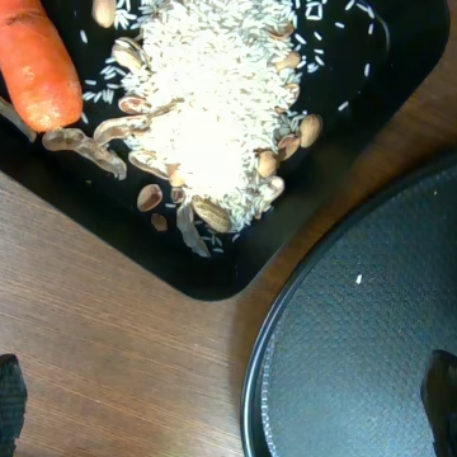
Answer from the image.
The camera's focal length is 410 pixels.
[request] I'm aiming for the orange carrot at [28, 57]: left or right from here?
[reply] left
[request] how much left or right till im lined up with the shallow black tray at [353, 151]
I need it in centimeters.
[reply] 6.6 to the right
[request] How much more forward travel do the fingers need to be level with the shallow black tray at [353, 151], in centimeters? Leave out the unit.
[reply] 13.7
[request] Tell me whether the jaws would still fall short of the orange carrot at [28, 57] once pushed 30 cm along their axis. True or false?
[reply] False.
